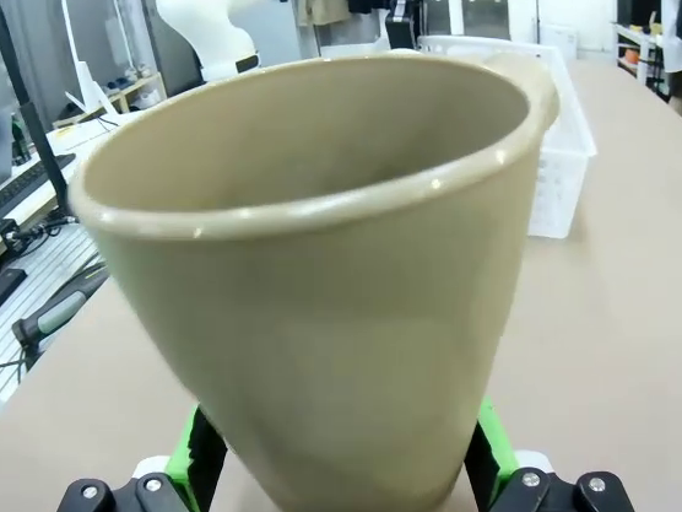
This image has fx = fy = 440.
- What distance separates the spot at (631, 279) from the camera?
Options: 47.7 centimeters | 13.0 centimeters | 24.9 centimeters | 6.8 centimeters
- 24.9 centimeters
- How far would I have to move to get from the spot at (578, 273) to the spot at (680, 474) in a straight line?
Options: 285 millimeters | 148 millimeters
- 148 millimeters
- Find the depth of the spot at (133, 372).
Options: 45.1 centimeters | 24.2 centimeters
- 24.2 centimeters
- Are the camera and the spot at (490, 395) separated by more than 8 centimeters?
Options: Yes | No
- Yes
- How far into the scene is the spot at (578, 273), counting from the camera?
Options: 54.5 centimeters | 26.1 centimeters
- 26.1 centimeters
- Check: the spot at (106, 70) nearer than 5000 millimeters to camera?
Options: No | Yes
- Yes
